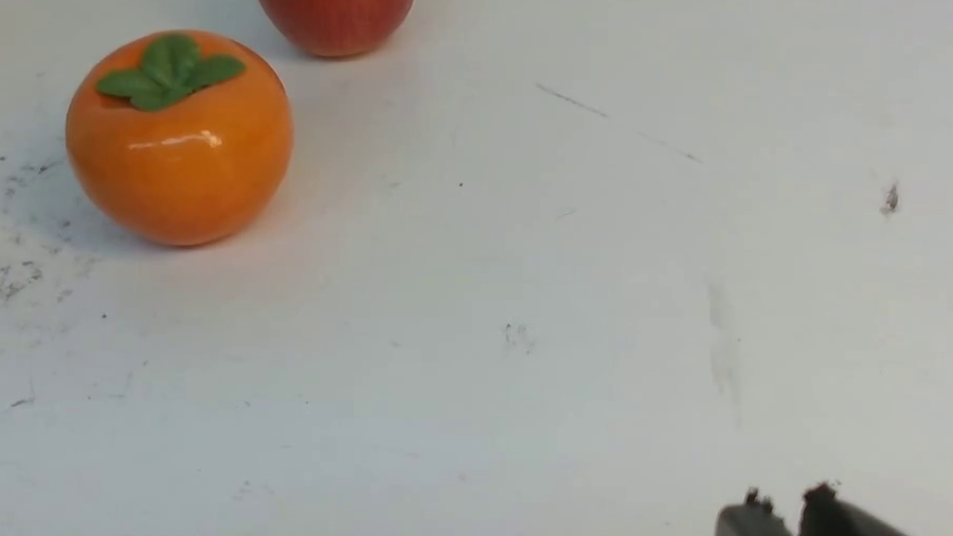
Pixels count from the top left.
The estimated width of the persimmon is 80 mm.
